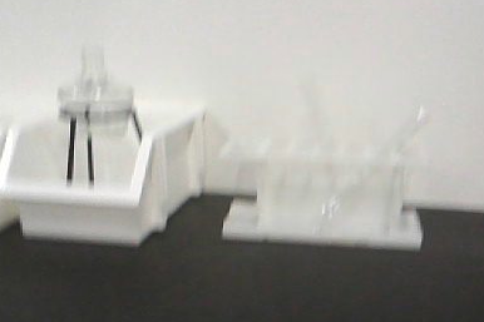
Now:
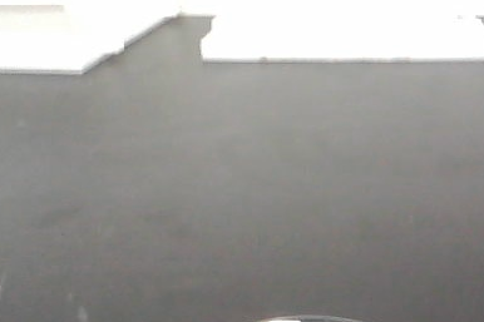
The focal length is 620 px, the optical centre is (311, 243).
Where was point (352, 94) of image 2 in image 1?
[325, 273]
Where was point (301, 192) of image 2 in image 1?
out of view
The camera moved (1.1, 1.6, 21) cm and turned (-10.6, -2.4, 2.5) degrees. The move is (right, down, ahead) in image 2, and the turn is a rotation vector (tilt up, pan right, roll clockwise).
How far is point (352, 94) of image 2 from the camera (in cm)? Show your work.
Match in image 1: (325, 273)
Lens distortion: small
With the camera's turn undone = (325, 273) rotated by (10.6, 2.4, -2.5) degrees = (350, 156)
Parallax in y = 156 − 94 = 62 px
Pixels from centre = 156 − 243 = -87 px
Depth = (focal length × move down − pixels from centre × move ahead) / parallax = (620 × 1.6 − (-87) × 21) / 62 = (992 − (-1827)) / 62 = 2819 / 62 = 45.5 cm
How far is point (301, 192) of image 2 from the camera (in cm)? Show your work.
Match in image 1: out of view, so can't triangulate
Depth by eye ≈ 32.7 cm
